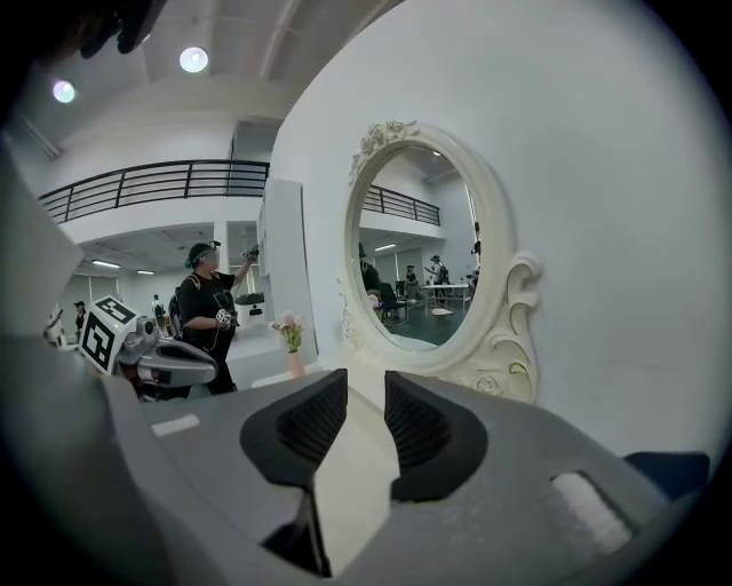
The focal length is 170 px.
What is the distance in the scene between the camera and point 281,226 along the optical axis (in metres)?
0.999

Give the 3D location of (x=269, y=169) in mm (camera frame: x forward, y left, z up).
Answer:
(2649, 1851, 2289)

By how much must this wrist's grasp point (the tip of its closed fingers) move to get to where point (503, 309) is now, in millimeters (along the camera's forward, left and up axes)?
(131, -231, 21)

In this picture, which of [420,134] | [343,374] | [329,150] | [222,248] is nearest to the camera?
[343,374]

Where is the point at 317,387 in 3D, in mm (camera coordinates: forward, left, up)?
(75, 23, -47)

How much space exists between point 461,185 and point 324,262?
2.277ft

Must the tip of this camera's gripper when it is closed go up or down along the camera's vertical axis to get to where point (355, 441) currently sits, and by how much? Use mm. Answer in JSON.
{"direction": "down", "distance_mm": 337}

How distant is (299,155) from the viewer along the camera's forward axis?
1.061 meters

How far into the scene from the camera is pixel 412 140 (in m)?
0.314

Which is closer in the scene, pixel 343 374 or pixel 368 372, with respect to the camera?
pixel 343 374

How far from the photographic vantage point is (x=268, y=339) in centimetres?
118.2

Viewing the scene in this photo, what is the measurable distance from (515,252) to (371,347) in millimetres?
475

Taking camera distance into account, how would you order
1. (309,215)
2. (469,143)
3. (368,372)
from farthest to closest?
(309,215) → (368,372) → (469,143)

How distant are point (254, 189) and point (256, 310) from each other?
2292 mm

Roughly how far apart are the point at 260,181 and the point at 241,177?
1.166 feet

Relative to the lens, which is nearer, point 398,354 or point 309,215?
point 398,354

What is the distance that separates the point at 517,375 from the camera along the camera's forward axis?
0.221m

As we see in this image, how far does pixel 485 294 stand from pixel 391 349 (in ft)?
1.051

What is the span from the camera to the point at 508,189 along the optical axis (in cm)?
21.3

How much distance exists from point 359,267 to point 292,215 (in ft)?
2.404

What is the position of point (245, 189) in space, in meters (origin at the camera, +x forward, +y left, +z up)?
(2.498, 2.199, 1.827)

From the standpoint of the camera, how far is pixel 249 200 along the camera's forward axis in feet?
7.968

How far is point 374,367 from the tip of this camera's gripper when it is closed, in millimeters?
502

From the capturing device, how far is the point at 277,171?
1872 mm

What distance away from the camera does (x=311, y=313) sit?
1.123m

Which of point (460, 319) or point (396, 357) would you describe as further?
point (396, 357)

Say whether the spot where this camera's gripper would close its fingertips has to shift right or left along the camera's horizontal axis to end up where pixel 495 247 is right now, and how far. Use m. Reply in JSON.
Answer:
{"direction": "right", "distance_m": 0.214}
